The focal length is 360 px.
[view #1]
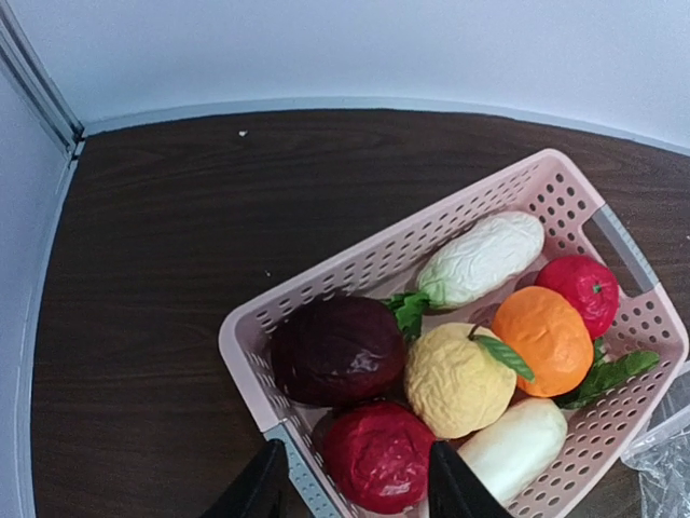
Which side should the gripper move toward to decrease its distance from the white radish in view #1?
right

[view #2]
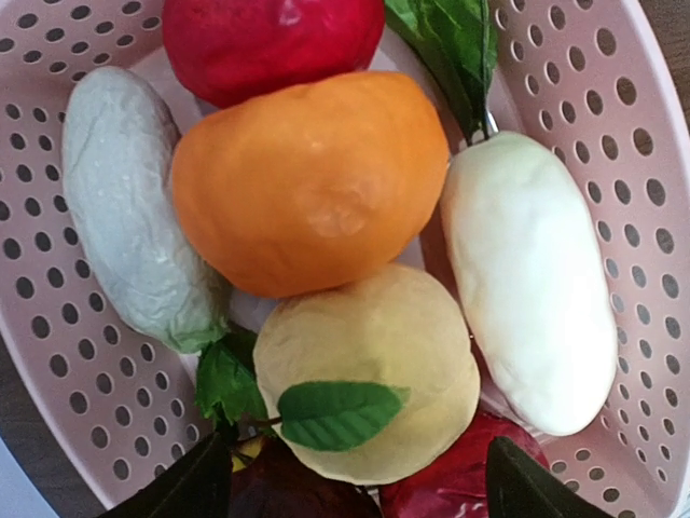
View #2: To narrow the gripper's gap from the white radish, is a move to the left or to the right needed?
right

